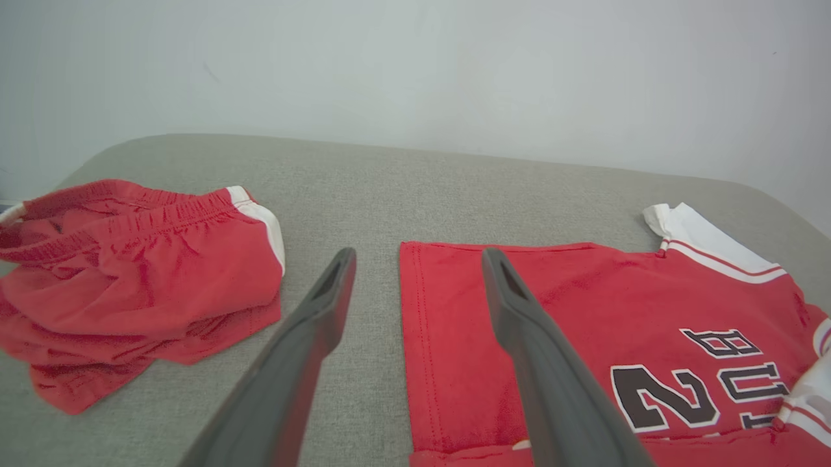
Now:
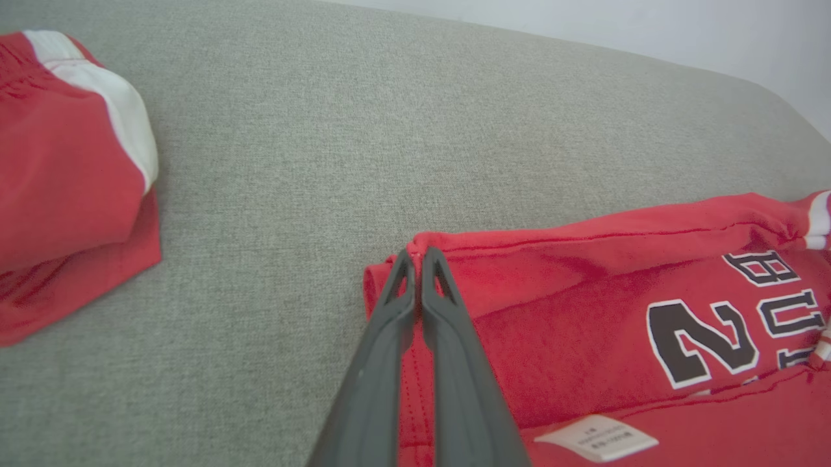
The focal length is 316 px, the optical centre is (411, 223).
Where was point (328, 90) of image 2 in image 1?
[383, 212]
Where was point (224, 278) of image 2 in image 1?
hidden
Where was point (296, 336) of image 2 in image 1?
[358, 372]
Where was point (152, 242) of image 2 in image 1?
[277, 307]
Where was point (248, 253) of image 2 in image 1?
hidden
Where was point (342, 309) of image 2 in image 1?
[388, 357]
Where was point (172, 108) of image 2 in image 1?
[286, 225]
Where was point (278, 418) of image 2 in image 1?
[345, 424]
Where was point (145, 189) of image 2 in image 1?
[282, 274]
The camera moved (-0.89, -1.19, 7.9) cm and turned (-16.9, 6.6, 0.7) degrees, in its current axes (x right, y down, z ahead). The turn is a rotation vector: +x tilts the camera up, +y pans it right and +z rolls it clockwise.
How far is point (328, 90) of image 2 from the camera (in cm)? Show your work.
In image 1: (383, 212)
Lens distortion: small
Corrected for the turn = (383, 212) rotated by (16.9, -6.6, -0.7) degrees = (342, 114)
Disparity in y = 114 - 90 = 24 px
Pixels from centre = 114 - 223 = -109 px
Depth = (focal length · move down - pixels from centre · move ahead) / disparity = (316 · (-1.19) - (-109) · 7.9) / 24 = (-376.04 - (-861.1)) / 24 = 485.06 / 24 = 20.2 cm
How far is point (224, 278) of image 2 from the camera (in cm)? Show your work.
In image 1: hidden, so can't triangulate
Depth by eye ≈ 12.6 cm
